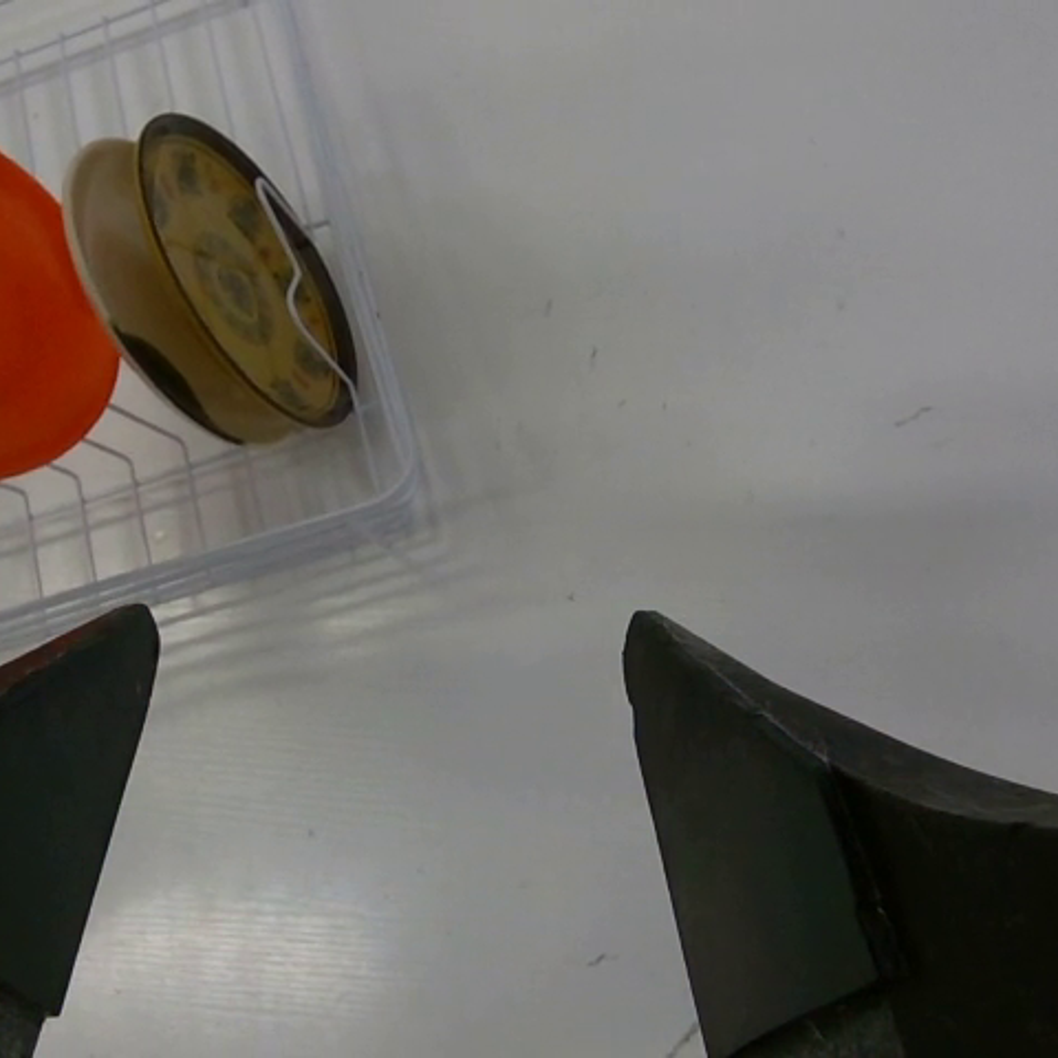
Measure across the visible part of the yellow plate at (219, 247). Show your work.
Actual size: about 14.8 cm
Opposite edges: (149, 124), (345, 417)
Size in the image = sqrt((345 - 149)^2 + (417 - 124)^2) = 353 px
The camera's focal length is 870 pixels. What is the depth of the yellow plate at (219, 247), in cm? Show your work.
Depth = focal length * actual size / size in the image = 870 * 14.8 / 353 = 36.5 cm
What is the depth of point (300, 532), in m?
0.43
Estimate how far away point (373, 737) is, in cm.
40.4
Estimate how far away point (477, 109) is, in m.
0.48
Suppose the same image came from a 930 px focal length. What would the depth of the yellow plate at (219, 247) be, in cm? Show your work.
Depth = focal length * actual size / size in the image = 930 * 14.8 / 353 = 39.0 cm
